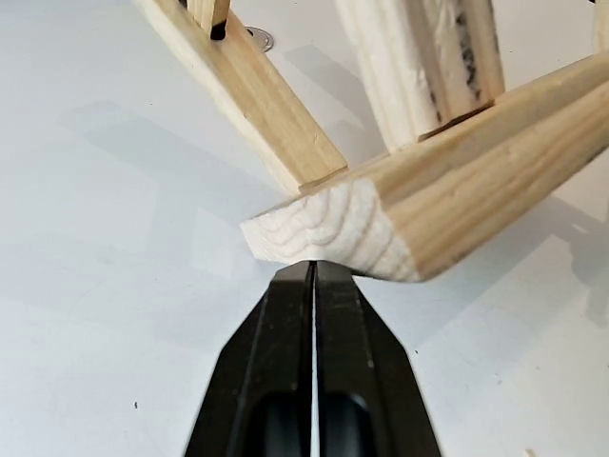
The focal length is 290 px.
How much farther off is the spot at x=441, y=295 than the spot at x=60, y=437? (Unit: cm) Tell me briefly. 5.7 cm, approximately.
The spot at x=518, y=312 closer than the spot at x=44, y=407? no
Compute the depth of the spot at x=56, y=338 in camera coordinates. (Unit: cm) Answer in a sentence. It's roughly 13.7 cm from the lens.
